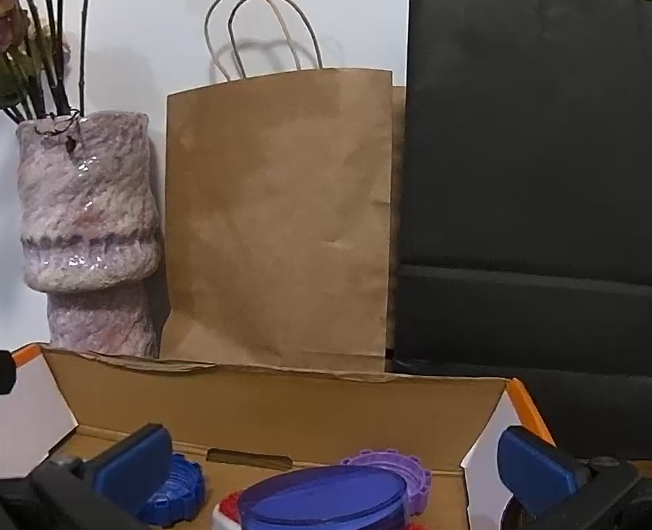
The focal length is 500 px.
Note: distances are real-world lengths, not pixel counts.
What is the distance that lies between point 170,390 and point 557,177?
0.285 m

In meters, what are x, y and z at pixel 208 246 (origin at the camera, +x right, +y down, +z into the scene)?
(-0.098, -0.016, 0.409)

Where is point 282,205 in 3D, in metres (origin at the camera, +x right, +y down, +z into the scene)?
(-0.033, -0.045, 0.378)

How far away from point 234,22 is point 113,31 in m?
0.144

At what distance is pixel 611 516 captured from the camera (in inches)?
2.64

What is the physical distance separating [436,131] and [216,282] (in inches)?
8.45

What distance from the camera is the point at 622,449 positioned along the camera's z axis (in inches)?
11.60

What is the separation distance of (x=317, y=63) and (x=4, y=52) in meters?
0.271

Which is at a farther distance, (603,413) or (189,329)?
(189,329)

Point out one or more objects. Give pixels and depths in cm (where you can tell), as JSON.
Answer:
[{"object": "speckled vase", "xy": [90, 229], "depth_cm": 37.4}, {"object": "black paper bag", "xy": [572, 202], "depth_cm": 28.8}, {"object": "dark blue ridged cap", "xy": [177, 492]}, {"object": "brown paper bag", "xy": [278, 222], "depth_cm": 37.9}, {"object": "purple scalloped lid", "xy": [417, 491]}, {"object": "translucent blue disc", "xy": [329, 512]}]

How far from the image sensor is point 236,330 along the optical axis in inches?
15.82

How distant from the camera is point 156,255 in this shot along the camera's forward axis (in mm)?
436

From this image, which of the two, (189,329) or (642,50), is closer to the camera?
(642,50)

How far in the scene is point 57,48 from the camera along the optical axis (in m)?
0.326

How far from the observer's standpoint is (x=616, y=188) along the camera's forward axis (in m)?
0.278

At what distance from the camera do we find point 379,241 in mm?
364

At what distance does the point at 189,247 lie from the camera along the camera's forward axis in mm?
421

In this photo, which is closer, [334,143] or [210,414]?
[210,414]
